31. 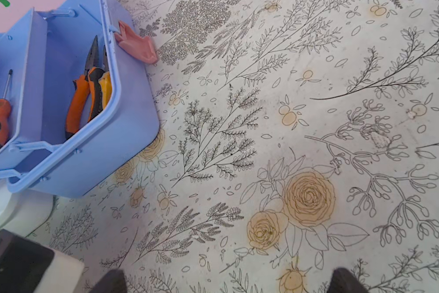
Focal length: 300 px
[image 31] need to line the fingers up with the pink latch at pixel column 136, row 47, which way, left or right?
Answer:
left
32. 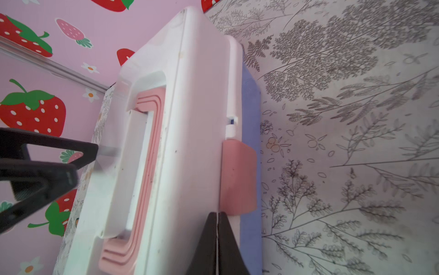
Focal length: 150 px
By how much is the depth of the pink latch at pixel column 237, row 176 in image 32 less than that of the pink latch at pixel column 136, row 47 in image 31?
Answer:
0.276m
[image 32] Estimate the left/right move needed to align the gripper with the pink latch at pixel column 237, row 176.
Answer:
right 0.015m
